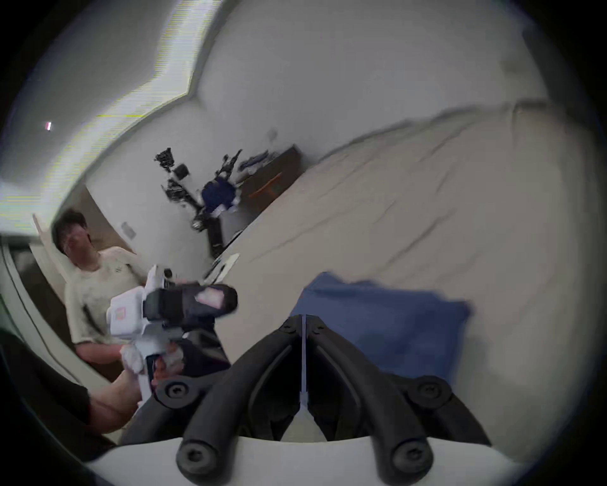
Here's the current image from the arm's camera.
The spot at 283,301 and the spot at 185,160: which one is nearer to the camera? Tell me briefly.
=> The spot at 283,301 is the nearer one.
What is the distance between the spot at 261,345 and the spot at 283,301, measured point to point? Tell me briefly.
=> 12.3in
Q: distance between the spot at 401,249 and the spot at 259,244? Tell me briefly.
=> That's roughly 23.6in.
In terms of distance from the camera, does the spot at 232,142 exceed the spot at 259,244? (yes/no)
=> yes
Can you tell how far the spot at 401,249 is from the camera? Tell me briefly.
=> The camera is 10.8in from the spot at 401,249.
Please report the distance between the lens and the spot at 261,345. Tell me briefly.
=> The spot at 261,345 sits about 2.9in away.
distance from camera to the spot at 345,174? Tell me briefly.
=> That's 29.1in.
